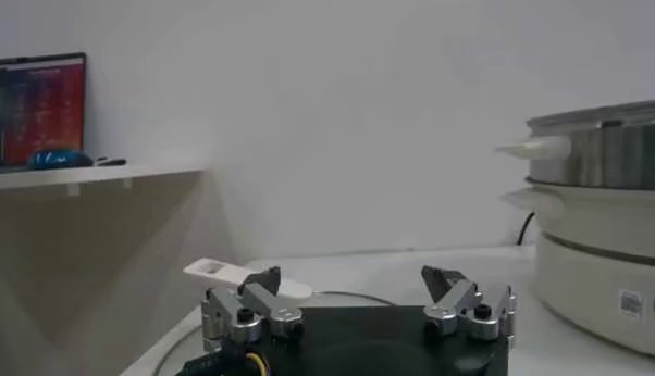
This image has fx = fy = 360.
Of pixel (605, 238) and pixel (159, 316), nearest the camera position is pixel (605, 238).
The camera is separated from pixel (7, 85) by 80 cm.
The range offset of pixel (212, 37) beyond pixel (73, 174) is 30 cm.
The estimated depth of pixel (469, 236) from the camera is 70 cm.
The camera is separated from pixel (398, 84) by 69 cm.
In the real scene, pixel (398, 84) and pixel (159, 316) are separated by 73 cm, point to point.
The direct distance between pixel (7, 85) and pixel (605, 238) works out to 111 cm.
The actual distance between pixel (73, 174) and pixel (212, 37) is close to 43 cm.
